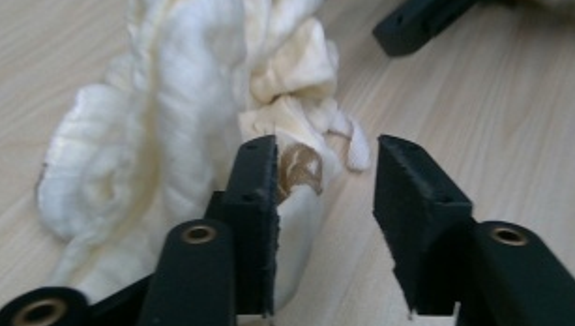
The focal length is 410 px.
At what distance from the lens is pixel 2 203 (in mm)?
156

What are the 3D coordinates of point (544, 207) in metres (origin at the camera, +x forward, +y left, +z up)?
(0.182, -0.116, -0.020)

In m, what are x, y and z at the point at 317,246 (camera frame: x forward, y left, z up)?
(0.161, -0.012, -0.033)

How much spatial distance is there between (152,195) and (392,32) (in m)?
0.137

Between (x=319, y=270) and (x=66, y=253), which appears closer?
(x=66, y=253)

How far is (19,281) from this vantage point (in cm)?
14.3

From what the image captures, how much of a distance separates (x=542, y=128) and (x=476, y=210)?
6.9 centimetres

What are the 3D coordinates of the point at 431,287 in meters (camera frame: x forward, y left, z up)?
(0.080, -0.028, -0.024)

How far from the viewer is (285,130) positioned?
0.562ft

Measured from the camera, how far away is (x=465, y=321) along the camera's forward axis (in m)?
0.075

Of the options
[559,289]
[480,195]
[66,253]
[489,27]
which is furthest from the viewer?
[489,27]

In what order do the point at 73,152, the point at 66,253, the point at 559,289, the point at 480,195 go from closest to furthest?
the point at 559,289, the point at 66,253, the point at 73,152, the point at 480,195

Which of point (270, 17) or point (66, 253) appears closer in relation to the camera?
point (66, 253)

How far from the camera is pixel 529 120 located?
0.208 metres

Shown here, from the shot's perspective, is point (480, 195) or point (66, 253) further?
point (480, 195)

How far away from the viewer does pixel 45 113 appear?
0.588ft

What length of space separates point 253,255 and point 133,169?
0.211 feet

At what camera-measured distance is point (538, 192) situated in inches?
7.33

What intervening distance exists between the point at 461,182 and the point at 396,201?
108mm

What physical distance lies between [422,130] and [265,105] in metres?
0.079

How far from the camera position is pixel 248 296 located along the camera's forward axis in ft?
0.249

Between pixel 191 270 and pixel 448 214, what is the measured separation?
46mm

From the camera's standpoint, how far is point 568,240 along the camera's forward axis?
175mm
